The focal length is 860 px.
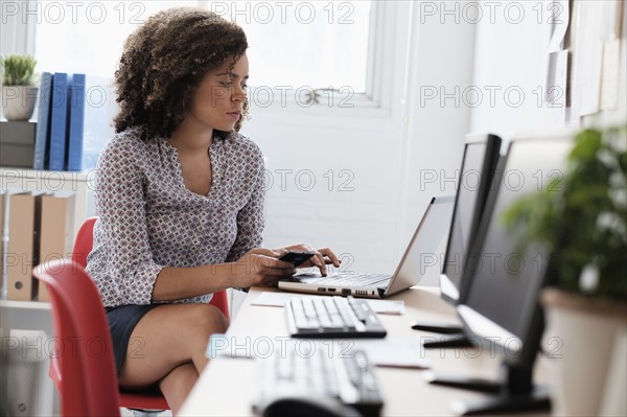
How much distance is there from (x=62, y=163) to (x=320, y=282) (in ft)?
4.28

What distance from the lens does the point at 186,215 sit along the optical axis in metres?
2.06

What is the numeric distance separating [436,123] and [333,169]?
412 mm

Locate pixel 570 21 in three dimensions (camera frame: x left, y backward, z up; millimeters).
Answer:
(-553, -1863, 403)

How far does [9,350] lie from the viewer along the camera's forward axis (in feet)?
8.68

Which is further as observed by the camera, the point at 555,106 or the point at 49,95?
the point at 49,95

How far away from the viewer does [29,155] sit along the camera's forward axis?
9.40 ft

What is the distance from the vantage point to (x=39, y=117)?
9.34 ft

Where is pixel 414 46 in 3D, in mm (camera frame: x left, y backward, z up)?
(-354, -3029, 568)

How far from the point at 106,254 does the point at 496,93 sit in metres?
1.35

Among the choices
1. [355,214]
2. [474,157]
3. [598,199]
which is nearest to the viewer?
[598,199]

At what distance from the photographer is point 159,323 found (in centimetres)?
179

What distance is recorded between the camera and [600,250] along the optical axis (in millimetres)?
722

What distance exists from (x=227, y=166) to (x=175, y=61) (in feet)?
0.95

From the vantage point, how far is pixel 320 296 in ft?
5.98

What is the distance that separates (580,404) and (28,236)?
224cm

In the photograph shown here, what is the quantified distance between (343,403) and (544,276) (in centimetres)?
26

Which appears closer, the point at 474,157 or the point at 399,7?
the point at 474,157

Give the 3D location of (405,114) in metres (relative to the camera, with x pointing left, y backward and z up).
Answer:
(-0.34, -3.16, 0.34)

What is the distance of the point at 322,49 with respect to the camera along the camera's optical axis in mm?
3283

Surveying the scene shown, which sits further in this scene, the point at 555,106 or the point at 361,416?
the point at 555,106

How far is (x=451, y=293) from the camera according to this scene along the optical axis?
1.53m

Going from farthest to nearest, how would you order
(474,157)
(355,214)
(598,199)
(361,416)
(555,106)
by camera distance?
(355,214) → (555,106) → (474,157) → (361,416) → (598,199)
